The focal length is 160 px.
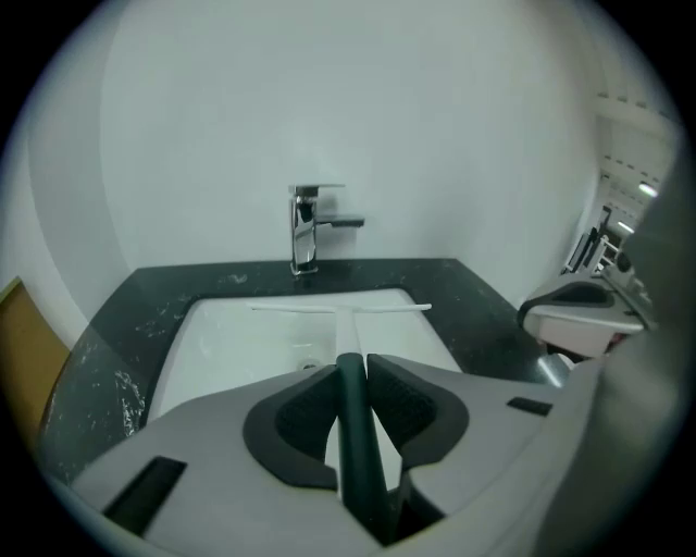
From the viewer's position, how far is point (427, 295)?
33.3cm

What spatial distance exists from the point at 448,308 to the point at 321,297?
10.30 inches

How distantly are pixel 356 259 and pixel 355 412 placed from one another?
360 mm

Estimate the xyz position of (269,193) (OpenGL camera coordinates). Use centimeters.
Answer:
(-16.1, 17.0, -28.8)

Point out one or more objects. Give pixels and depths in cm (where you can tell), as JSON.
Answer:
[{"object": "dark green handle", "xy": [352, 434]}, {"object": "long white blade", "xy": [338, 308]}, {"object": "white sink basin", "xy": [228, 336], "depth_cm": 22.7}]

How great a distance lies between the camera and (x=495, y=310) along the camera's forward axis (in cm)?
32.0

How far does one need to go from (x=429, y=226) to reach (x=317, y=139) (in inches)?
14.10

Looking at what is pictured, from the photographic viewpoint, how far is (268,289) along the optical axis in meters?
0.290

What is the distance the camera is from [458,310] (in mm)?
305

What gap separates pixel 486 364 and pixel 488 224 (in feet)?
1.685

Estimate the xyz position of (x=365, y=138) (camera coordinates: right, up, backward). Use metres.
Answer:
(0.034, 0.286, -0.276)

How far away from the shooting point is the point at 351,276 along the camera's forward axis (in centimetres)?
35.5

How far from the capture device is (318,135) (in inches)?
9.91

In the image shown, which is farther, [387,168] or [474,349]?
[387,168]

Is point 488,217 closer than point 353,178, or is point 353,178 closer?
point 353,178

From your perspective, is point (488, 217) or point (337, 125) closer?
point (337, 125)

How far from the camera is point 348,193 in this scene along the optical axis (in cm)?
33.6

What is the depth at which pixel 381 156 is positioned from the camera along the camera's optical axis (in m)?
0.306
